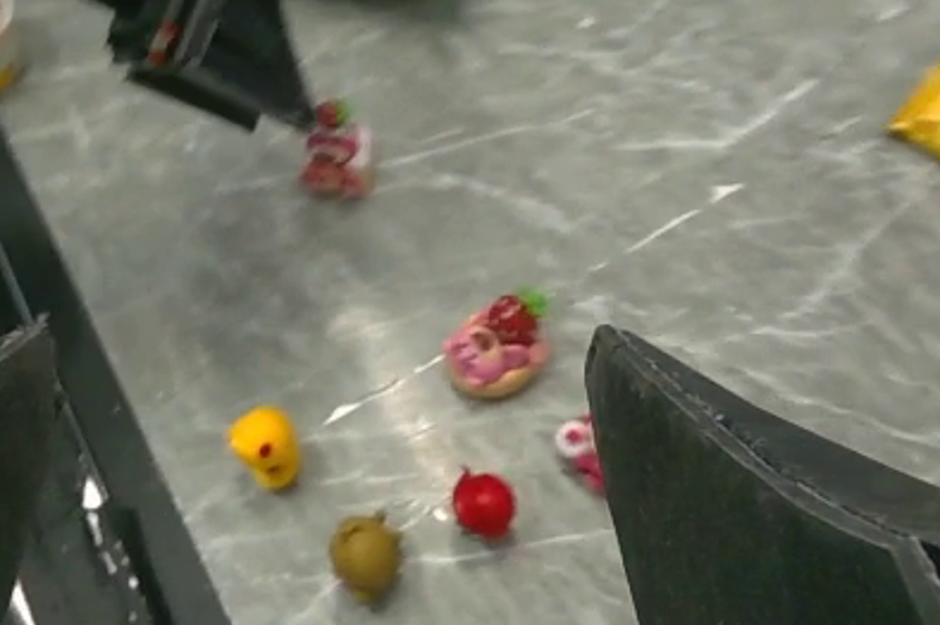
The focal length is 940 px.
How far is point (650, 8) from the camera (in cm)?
73.2
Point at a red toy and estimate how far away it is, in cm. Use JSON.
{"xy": [483, 499], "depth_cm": 50.3}
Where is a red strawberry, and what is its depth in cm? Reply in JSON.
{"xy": [514, 316], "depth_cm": 55.2}
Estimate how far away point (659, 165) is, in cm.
65.7
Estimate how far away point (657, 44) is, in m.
0.713
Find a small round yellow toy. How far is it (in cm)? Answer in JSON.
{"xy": [266, 440], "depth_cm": 52.9}
